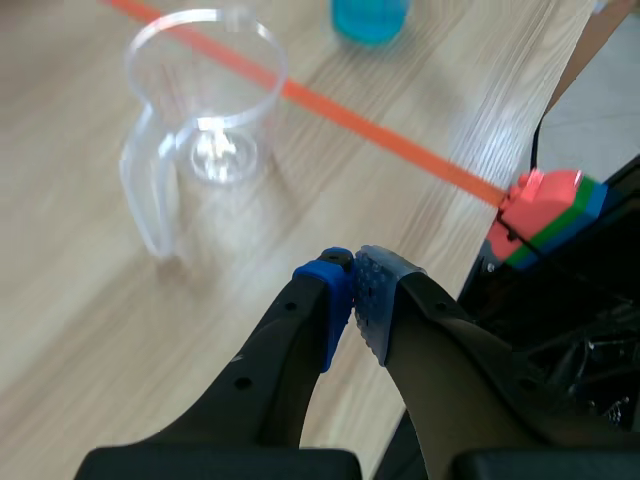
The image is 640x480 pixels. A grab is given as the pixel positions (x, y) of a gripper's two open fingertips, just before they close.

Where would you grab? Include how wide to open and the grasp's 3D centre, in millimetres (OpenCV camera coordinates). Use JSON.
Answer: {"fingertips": [[243, 103], [259, 144]], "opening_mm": 46, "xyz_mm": [-58, -101, 318]}

